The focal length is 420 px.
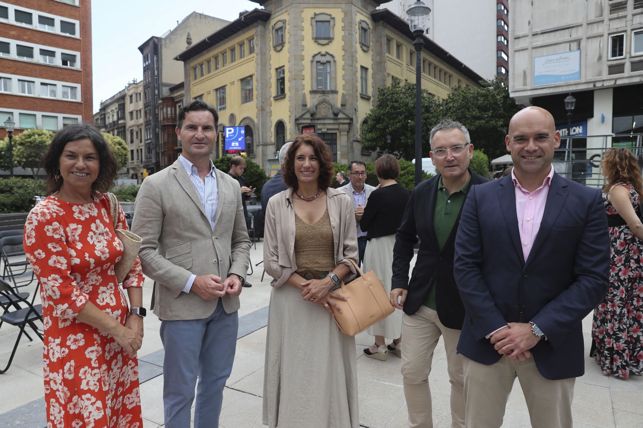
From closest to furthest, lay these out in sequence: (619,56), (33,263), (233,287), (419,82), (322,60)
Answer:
(33,263)
(233,287)
(419,82)
(619,56)
(322,60)

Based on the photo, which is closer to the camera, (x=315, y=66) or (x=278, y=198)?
(x=278, y=198)

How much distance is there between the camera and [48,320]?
81.6 inches

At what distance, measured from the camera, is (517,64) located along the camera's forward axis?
89.4ft

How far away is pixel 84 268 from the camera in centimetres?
211

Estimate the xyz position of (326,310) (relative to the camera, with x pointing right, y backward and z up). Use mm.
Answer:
(36, -2790, -636)

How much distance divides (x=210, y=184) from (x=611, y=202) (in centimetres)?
374

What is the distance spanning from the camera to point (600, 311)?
13.8 ft

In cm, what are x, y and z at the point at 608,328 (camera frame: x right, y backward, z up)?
(278, -409, -111)

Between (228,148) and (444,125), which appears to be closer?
(444,125)

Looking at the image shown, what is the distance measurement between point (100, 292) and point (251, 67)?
36943mm

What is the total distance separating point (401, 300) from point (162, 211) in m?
1.71

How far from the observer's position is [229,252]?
112 inches

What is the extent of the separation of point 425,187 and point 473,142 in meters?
36.4

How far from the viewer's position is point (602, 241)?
2.00 meters

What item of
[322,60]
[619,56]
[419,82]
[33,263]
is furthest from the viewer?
[322,60]

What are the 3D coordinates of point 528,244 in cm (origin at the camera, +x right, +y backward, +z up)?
(102, -208, -15)

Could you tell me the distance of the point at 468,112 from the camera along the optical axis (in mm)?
33619

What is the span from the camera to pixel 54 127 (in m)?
40.0

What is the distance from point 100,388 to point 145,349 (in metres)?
2.97

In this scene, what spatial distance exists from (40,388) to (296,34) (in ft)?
106

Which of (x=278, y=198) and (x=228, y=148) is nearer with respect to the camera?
(x=278, y=198)

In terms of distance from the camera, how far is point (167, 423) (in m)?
2.51
